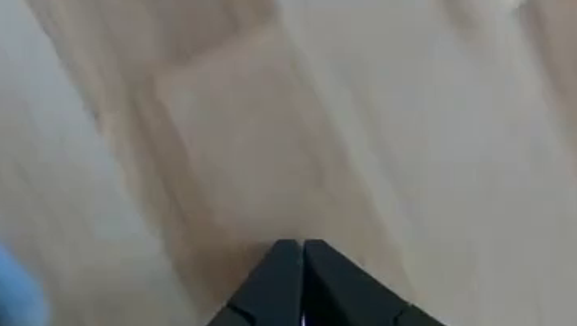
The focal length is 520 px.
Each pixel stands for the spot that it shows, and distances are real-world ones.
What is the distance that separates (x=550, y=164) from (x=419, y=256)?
0.112 feet

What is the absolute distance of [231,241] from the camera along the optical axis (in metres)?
0.107

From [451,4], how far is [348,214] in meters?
0.048

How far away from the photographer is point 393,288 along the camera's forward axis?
0.112 m

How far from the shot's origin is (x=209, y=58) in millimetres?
103

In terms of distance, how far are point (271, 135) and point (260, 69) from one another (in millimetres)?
13

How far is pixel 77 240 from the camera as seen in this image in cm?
10.4

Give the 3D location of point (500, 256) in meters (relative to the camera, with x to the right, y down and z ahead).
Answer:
(0.046, 0.020, 0.114)

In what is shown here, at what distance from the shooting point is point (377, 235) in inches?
4.35

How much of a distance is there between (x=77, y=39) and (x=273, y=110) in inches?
1.62

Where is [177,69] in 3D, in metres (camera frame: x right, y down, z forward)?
(-0.022, -0.019, 0.103)

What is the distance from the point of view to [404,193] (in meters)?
0.110

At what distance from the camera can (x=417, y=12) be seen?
0.107 m

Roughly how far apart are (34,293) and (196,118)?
0.049m

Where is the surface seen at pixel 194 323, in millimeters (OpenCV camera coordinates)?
(-20, 34, 108)

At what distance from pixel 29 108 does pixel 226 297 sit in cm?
5.6

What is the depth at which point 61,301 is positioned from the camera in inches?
4.12

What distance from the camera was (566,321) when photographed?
117 millimetres
